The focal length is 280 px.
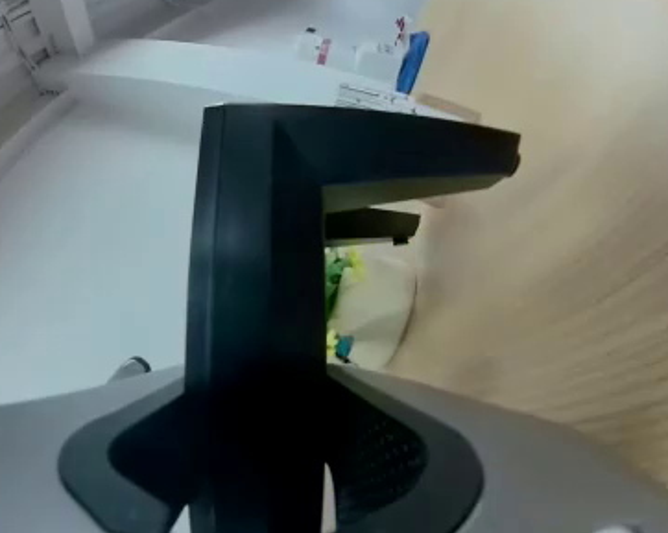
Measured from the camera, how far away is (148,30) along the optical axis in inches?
67.89

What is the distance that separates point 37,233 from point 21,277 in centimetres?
22.1

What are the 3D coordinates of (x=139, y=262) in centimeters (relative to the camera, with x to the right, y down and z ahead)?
(-73.9, 0.3, 90.0)

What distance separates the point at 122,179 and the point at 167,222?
369 mm

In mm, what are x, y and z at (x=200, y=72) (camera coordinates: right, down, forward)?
(-654, -994, 1099)

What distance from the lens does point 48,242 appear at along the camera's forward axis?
800mm

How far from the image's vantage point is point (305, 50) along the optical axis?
1518 mm

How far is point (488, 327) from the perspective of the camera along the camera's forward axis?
0.698 ft

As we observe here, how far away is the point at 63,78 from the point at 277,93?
56.29 inches

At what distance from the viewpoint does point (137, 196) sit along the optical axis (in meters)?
1.00

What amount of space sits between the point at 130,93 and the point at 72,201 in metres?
0.70

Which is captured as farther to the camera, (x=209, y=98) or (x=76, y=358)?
(x=209, y=98)

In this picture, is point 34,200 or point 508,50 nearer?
point 508,50

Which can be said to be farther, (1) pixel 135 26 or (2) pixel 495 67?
(1) pixel 135 26

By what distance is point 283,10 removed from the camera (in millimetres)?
2309

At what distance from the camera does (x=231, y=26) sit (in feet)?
6.34

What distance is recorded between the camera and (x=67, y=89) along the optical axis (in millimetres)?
1016
